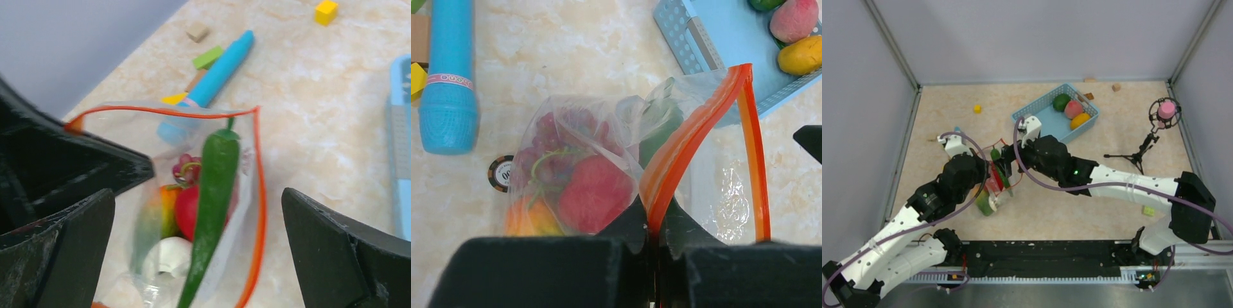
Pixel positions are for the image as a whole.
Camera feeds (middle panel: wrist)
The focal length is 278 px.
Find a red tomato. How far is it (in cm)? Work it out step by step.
Pixel: (595, 192)
Edge pixels: (569, 225), (616, 168)
Apparent span = sqrt((616 - 569)**2 + (225 - 168)**2) = 74 px
Physical span ~ 6.8 cm
Depth = focal length * physical span / apparent span = 278 * 6.8 / 74 = 25.5 cm
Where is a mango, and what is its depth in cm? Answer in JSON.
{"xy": [803, 55], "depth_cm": 43.6}
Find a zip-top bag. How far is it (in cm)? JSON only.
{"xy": [540, 115], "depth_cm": 31.2}
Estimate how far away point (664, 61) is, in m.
0.397
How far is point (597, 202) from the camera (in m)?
0.255
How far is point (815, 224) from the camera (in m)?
0.466
